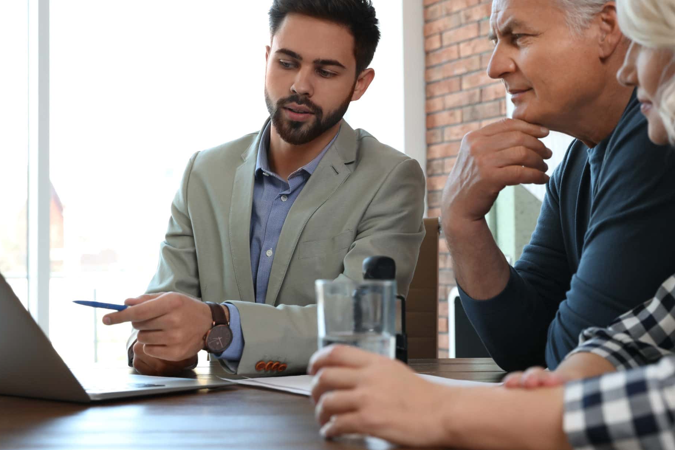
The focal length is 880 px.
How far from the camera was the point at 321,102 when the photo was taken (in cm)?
200

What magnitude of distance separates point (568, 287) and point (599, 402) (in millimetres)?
1028

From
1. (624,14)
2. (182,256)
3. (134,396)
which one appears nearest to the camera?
(624,14)

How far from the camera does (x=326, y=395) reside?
85 centimetres

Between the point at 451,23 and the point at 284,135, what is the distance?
3.00 metres

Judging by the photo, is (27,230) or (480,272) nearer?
(480,272)

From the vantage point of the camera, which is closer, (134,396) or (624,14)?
(624,14)

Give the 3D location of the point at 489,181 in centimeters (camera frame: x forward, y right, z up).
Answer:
(153, 26, 8)

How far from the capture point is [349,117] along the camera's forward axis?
206 inches

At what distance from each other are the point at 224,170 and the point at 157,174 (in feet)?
8.84

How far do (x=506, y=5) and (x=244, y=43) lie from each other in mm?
3493

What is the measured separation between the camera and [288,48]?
78.6 inches

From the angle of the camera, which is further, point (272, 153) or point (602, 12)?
point (272, 153)

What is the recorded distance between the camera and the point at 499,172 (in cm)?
153

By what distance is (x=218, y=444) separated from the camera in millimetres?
865

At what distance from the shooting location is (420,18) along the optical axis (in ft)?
16.5

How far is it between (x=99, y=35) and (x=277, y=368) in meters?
3.41

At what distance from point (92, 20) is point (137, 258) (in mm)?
1240

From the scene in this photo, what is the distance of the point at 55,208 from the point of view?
4.32 m

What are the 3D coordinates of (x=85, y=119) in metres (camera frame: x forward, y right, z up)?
(4.41, -1.26, 0.53)

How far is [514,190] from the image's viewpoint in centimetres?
432

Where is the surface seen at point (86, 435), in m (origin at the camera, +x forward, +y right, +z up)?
(0.92, -0.26, -0.22)

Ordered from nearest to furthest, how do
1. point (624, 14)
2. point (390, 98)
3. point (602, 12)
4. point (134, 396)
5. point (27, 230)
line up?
1. point (624, 14)
2. point (134, 396)
3. point (602, 12)
4. point (27, 230)
5. point (390, 98)
